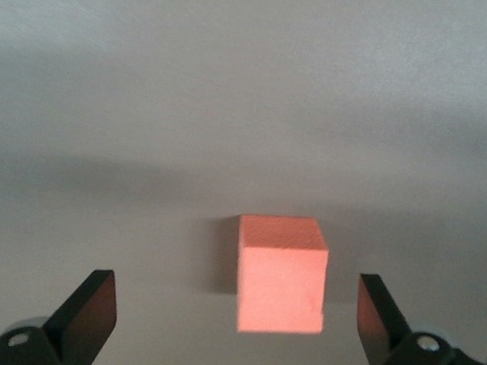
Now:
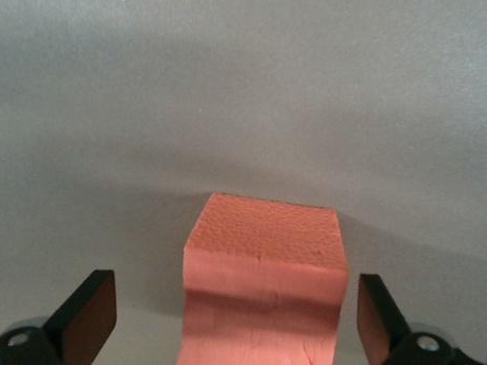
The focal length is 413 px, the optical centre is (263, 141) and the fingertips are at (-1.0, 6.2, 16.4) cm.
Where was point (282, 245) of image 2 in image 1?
[292, 240]
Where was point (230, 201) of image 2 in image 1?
[255, 218]
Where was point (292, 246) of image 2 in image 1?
[297, 240]
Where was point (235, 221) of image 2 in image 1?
[262, 230]
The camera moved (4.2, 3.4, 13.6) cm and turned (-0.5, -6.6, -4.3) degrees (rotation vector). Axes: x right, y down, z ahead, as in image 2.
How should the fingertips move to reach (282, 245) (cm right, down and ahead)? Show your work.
In image 1: (292, 240)
Lens distortion: small
With the camera's turn undone = (292, 240) rotated by (0.5, 6.6, 4.3) degrees = (333, 241)
Disparity in x = 333 − 282 = 51 px
Pixels from centre = 333 − 263 = 70 px
Depth = (focal length × move right − pixels from centre × move ahead) ÷ disparity = (413 × 4.2 − 70 × 13.6) ÷ 51 = (1734.6 − 952) ÷ 51 = 782.6 ÷ 51 = 15.3 cm
Right of the camera = (x − centre x) × depth ÷ focal length = (282 − 263) × 15.3 ÷ 413 = 0.7 cm
Down from the camera = (y − centre y) × depth ÷ focal length = (245 − 141) × 15.3 ÷ 413 = 3.9 cm
From the fingertips = (right, down, depth) − fingertips = (0.7, 3.9, 15.3) − (-1.0, 6.2, 16.4) = (1.7, -2.3, -1.1) cm
Between the fingers? no
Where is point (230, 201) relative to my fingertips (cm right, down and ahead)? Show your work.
In image 1: (255, 218)
Lens distortion: small
With the camera's turn undone = (255, 218) rotated by (0.5, 6.6, 4.3) degrees = (297, 216)
Disparity in x = 297 − 230 = 67 px
Pixels from centre = 297 − 263 = 34 px
Depth = (focal length × move right − pixels from centre × move ahead) ÷ disparity = (413 × 4.2 − 34 × 13.6) ÷ 67 = (1734.6 − 462.4) ÷ 67 = 1272.2 ÷ 67 = 19.0 cm
Right of the camera = (x − centre x) × depth ÷ focal length = (230 − 263) × 19.0 ÷ 413 = -1.5 cm
Down from the camera = (y − centre y) × depth ÷ focal length = (201 − 141) × 19.0 ÷ 413 = 2.8 cm
From the fingertips = (right, down, depth) − fingertips = (-1.5, 2.8, 19.0) − (-1.0, 6.2, 16.4) = (-0.5, -3.4, 2.6) cm
Between the fingers? no
